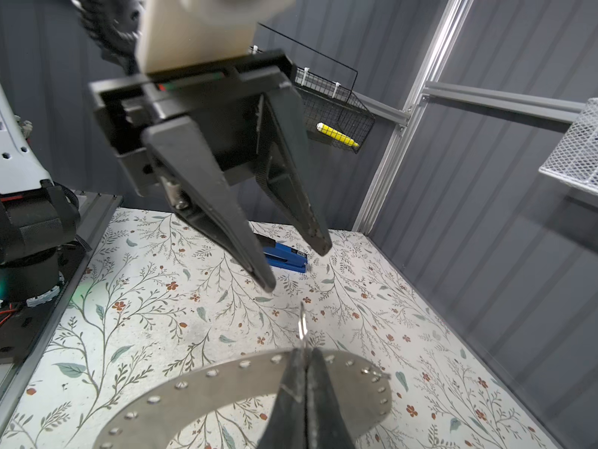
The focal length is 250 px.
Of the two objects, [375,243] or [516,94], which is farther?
[375,243]

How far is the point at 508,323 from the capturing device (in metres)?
0.507

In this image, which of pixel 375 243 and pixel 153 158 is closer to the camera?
pixel 153 158

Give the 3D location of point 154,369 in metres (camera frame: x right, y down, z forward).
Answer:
(-0.180, 0.171, 0.327)

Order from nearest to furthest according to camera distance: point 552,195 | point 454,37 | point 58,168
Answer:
1. point 552,195
2. point 58,168
3. point 454,37

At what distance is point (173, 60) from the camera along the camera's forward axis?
120mm

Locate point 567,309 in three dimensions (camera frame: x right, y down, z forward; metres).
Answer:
(0.473, 0.139, 0.431)

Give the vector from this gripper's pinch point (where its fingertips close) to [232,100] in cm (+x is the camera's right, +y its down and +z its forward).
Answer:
(-3.4, -10.4, 2.6)

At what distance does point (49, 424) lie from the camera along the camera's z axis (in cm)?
25.9

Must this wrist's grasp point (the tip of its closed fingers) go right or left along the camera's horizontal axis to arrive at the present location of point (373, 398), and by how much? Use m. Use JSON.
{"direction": "right", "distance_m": 0.033}

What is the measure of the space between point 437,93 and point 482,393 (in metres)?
0.665

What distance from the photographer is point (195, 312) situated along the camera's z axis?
413mm

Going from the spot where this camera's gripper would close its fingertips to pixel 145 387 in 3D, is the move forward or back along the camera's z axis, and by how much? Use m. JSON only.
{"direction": "forward", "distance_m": 0.213}

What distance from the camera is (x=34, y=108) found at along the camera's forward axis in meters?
0.510

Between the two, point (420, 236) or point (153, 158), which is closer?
point (153, 158)

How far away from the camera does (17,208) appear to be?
28.3cm

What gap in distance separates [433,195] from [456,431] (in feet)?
1.644

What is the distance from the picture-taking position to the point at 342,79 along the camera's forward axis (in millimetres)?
652

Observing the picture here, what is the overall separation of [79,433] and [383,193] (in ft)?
2.724

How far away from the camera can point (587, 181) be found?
33.5 cm

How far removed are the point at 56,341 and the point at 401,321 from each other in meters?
0.571

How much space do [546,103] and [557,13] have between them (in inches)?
6.77

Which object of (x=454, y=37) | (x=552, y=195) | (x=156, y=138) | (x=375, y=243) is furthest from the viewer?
(x=375, y=243)

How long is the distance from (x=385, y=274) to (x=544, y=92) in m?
0.493

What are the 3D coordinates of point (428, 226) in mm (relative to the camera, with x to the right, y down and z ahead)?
(365, 4, 696)

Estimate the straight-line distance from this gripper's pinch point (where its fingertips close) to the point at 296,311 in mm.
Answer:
398

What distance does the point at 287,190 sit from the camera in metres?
0.159
